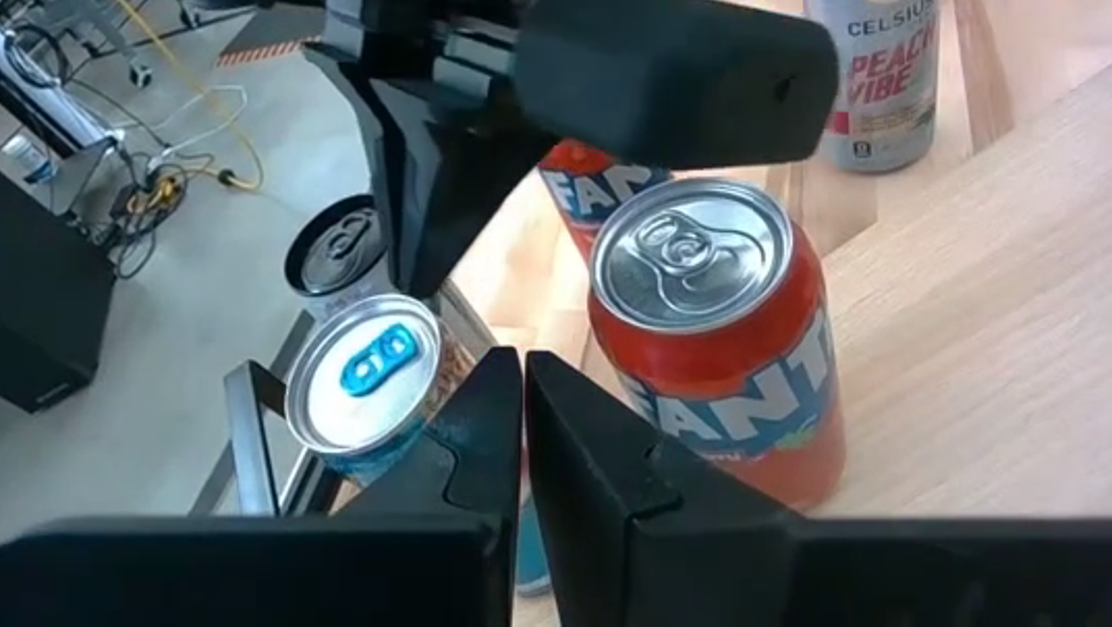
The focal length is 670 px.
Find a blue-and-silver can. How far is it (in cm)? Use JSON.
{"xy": [382, 366], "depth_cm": 19.0}
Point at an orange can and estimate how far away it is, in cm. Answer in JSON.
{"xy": [710, 293], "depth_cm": 17.2}
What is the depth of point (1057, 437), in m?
0.22
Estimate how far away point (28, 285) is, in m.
2.08
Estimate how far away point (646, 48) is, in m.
0.11
